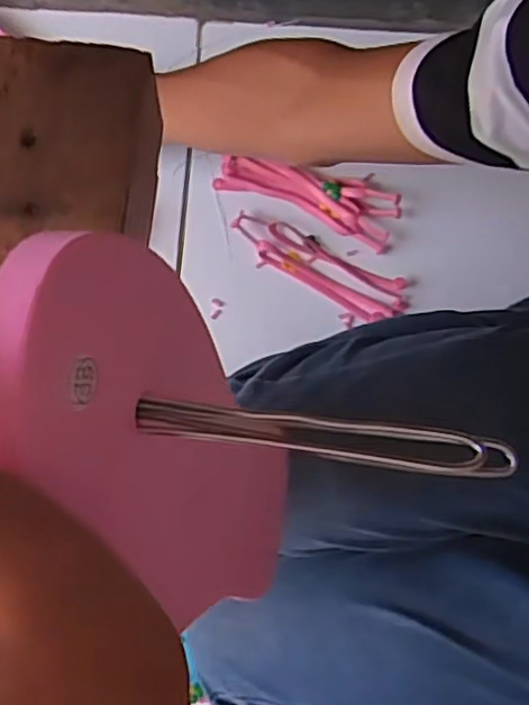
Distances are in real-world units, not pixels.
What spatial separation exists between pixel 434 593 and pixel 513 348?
0.585 feet

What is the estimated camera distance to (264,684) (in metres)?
0.524

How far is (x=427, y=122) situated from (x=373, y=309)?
0.393 m

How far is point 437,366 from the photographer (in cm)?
43.1

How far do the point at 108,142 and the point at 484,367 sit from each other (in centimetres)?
30.7

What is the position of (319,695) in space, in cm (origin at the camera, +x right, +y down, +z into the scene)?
(3.8, 24.1, 51.0)

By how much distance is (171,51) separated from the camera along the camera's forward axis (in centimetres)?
83.4

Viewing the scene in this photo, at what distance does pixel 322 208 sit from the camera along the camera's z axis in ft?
2.488

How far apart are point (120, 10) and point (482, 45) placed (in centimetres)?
59.5

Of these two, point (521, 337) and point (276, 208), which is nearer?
point (521, 337)

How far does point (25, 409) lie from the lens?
0.406ft

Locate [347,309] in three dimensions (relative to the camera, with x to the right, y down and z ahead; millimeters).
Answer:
(85, -45, 750)

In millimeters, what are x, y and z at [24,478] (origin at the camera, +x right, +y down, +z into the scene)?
(-42, 22, 122)

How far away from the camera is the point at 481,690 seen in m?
0.470

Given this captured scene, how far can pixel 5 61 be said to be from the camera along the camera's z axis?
190 mm

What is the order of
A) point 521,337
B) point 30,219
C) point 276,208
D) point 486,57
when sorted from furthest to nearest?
point 276,208 → point 521,337 → point 486,57 → point 30,219

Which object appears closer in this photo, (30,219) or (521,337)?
(30,219)

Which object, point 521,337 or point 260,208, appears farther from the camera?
point 260,208

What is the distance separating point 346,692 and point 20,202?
43.7cm

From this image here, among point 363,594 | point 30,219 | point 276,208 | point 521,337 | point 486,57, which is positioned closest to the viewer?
point 30,219

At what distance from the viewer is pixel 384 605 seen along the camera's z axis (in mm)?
505

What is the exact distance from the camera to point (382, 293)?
0.748 m

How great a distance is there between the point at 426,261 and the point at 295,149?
338mm
